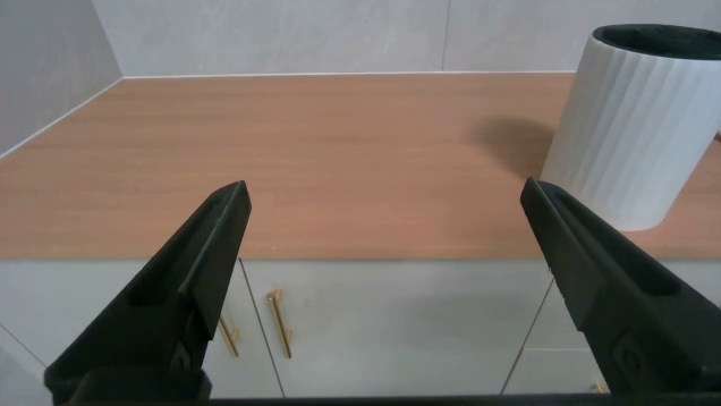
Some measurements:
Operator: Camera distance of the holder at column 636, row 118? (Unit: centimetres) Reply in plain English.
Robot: About 35.8 cm.
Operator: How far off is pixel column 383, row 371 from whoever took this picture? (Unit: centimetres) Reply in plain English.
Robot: Looks like 62.4 cm.
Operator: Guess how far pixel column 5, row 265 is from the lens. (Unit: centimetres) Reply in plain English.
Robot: It's 43.1 cm away.
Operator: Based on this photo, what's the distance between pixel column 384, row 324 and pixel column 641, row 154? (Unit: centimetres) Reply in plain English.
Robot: I get 36.9 cm.
